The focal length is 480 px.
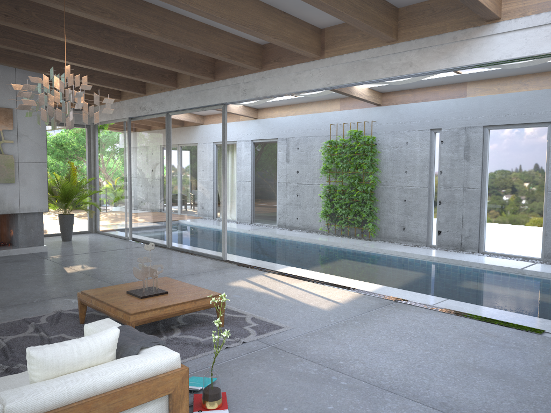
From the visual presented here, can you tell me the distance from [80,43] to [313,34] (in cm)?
319

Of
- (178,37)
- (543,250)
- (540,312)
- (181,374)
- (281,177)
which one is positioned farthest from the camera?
(281,177)

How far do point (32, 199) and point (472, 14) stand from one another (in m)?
7.97

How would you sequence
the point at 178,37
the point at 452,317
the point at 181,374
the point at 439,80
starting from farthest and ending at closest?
the point at 439,80 > the point at 178,37 > the point at 452,317 > the point at 181,374

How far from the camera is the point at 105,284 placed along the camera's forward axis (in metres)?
6.64

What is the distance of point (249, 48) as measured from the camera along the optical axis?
710 centimetres

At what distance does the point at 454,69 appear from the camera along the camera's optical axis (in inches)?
207

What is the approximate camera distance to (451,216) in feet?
31.9

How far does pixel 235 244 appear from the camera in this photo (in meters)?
10.7

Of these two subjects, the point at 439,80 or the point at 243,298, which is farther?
the point at 439,80

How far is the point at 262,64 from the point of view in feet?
23.9

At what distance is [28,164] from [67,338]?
554 cm

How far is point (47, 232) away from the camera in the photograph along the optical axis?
36.9 feet

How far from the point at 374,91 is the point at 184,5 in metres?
6.50

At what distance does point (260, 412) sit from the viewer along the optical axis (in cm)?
316

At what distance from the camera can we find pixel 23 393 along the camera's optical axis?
2287mm

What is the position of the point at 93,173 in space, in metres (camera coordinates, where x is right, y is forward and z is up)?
(-4.53, 11.90, 0.83)

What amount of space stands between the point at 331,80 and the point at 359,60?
48cm

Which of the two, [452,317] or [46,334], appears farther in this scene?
[452,317]

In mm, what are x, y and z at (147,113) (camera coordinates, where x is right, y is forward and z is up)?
(-2650, 9852, 1928)

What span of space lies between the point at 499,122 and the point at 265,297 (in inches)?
232

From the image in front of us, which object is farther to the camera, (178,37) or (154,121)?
(154,121)

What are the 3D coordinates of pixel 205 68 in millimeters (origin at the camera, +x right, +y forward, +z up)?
(-1167, 7989, 2311)
